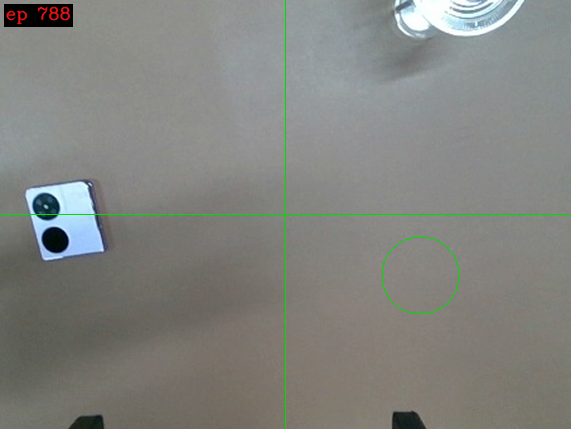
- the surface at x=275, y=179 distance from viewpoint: 56.2 cm.
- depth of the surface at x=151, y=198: 56.6 cm.
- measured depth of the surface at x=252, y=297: 58.9 cm.
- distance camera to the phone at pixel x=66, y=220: 55.2 cm.
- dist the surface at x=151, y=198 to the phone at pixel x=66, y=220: 9.9 cm.
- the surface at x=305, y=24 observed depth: 53.0 cm.
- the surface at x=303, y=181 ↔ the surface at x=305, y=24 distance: 16.7 cm.
